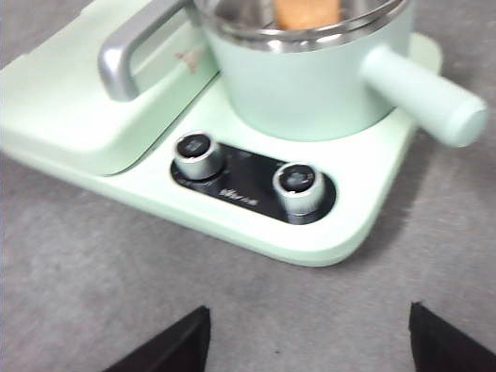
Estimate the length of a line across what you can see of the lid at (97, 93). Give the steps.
True size ≈ 18.6 cm
Opposite edges: (17, 154), (191, 24)
Size in the image = sqrt((191 - 17)^2 + (154 - 24)^2) = 217 px
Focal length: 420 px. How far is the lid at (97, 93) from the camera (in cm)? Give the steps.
Distance from the camera = focal length * true size / size in the image = 420 * 18.6 / 217 = 36.0 cm
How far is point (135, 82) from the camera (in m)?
0.33
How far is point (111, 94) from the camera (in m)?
0.33
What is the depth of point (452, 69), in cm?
45.0
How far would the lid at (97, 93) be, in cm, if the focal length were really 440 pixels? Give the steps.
Distance from the camera = focal length * true size / size in the image = 440 * 18.6 / 217 = 37.7 cm
